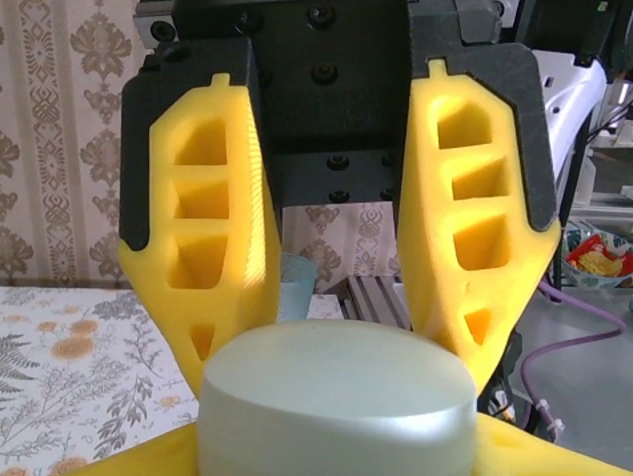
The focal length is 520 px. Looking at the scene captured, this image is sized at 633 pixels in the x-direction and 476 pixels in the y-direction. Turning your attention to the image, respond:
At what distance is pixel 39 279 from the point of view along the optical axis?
2.356 ft

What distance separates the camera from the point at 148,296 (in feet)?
0.313

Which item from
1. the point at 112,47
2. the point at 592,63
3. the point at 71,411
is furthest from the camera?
the point at 112,47

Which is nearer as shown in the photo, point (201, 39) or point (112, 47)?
point (201, 39)

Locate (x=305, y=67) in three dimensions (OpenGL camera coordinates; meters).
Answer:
(-0.003, 0.041, -0.126)

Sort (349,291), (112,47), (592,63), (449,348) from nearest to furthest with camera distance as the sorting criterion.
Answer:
1. (449,348)
2. (592,63)
3. (112,47)
4. (349,291)

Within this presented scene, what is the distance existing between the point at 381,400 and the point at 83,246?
0.721 meters

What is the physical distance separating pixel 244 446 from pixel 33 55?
2.250 ft

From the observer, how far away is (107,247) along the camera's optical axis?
0.711 meters

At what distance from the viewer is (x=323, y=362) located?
0.071 metres

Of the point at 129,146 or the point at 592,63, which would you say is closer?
the point at 129,146

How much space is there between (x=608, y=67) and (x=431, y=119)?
36.4 cm

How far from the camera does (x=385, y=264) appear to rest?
76.7cm

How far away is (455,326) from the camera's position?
0.091m

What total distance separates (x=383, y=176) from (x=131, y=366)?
1.493 ft

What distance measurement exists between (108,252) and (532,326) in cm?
58.0

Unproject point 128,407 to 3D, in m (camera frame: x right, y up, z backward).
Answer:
(-0.172, -0.155, -0.472)

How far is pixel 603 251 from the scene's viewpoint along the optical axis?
0.785 metres

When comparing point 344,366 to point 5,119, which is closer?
point 344,366

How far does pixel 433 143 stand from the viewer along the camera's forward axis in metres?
0.102

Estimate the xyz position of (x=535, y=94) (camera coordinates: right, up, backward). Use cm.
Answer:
(4.3, 2.8, -10.3)

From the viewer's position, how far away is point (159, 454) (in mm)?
74

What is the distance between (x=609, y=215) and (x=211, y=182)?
1.220 m
